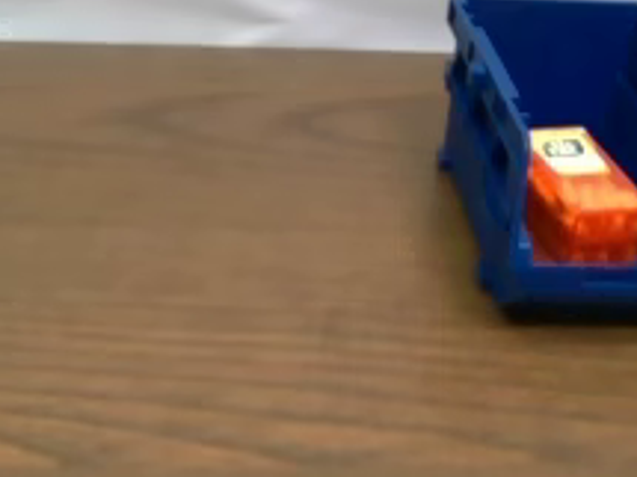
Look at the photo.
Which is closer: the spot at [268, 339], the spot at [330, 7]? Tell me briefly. The spot at [268, 339] is nearer the lens.
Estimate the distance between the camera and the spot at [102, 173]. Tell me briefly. It's roughly 46.6 centimetres from the lens.
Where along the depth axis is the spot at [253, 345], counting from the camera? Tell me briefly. It's about 36.7 centimetres away.
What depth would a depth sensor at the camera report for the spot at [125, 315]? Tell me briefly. Close to 37.6 centimetres.
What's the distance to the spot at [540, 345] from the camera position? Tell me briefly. About 38.0 centimetres from the camera.
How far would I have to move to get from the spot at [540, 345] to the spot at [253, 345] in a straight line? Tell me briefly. It comes to 11.3 centimetres.
